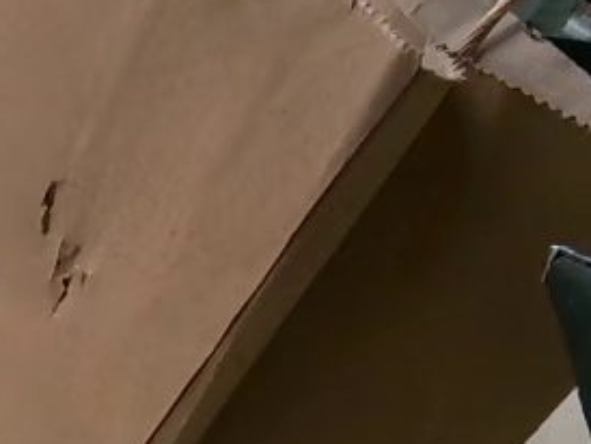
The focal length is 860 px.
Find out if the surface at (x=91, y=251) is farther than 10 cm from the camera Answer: Yes
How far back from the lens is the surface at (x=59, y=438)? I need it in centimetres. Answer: About 13.7 cm
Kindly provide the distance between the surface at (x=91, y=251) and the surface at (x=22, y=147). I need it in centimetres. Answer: About 3.9 cm
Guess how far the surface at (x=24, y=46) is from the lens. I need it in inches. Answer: About 7.2 in
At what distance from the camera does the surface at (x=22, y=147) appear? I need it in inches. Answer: About 6.9 in
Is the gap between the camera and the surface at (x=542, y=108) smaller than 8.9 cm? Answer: No
